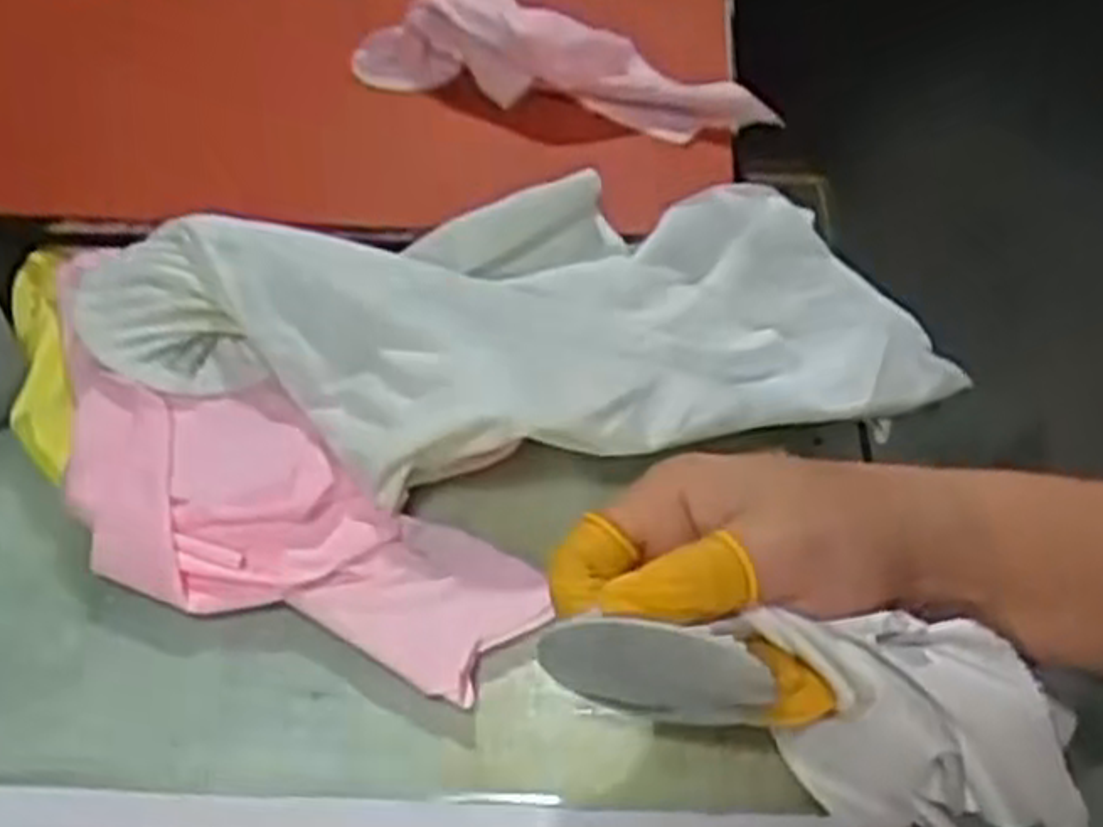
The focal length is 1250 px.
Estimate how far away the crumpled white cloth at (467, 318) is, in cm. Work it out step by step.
Endpoints: (127, 380), (886, 295)
Physical size ≈ 26.9 cm
Apparent size = √((886 - 127)² + (380 - 295)²) = 764 px
Distance from the camera = focal length · physical size / apparent size = 1250 · 26.9 / 764 = 44.0 cm
